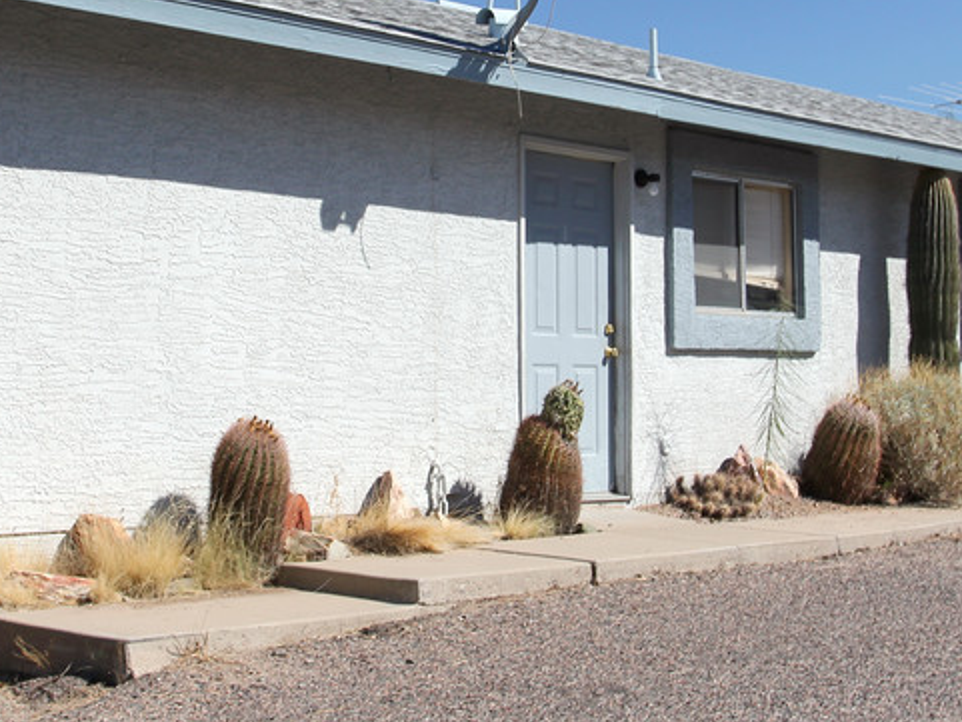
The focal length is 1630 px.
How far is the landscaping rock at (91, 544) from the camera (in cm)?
778.9
